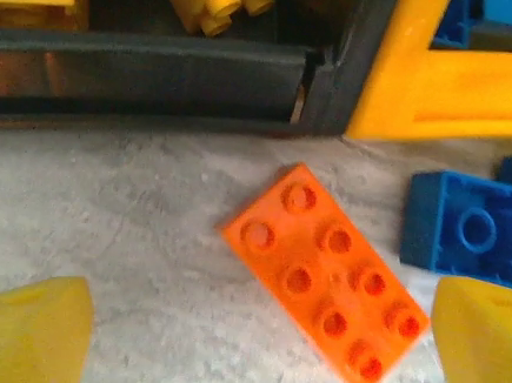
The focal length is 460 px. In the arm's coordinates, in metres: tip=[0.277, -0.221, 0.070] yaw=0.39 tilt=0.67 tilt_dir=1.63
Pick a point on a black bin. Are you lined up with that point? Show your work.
Black bin: pixel (98, 72)
Spot straight below the gripper: (218, 272)
Gap right in the image ≈ -0.036 m
Gap up in the image ≈ 0.050 m
Image right, in the arm's axes = (cos(yaw), sin(yaw)) = (cos(0.39), sin(0.39)) = (0.925, 0.380)
Image up, in the arm's axes = (-sin(yaw), cos(yaw)) = (-0.380, 0.925)
Move = gap right × image right + gap up × image up = -0.036 × (0.925, 0.380) + 0.050 × (-0.380, 0.925) = (-0.052, 0.033) m
Target = tip + move = (0.277, -0.221) + (-0.052, 0.033) = (0.225, -0.188) m
Length of the move = √((-0.052)² + 0.033²) = 0.062 m
Lined up (within 0.02 m)? 0.062 ≥ 0.02, so no
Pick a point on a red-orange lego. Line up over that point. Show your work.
Red-orange lego: pixel (326, 276)
Spot straight below the gripper: (218, 272)
Gap right in the image ≈ 0.028 m
Gap up in the image ≈ 0.000 m
Image right, in the arm's axes = (cos(yaw), sin(yaw)) = (cos(0.39), sin(0.39)) = (0.925, 0.380)
Image up, in the arm's axes = (-sin(yaw), cos(yaw)) = (-0.380, 0.925)
Move = gap right × image right + gap up × image up = 0.028 × (0.925, 0.380) + 0.000 × (-0.380, 0.925) = (0.026, 0.011) m
Target = tip + move = (0.277, -0.221) + (0.026, 0.011) = (0.303, -0.210) m
Length of the move = √(0.026² + 0.011²) = 0.028 m
Lined up before moving (within 0.02 m)? 0.028 ≥ 0.02, so no
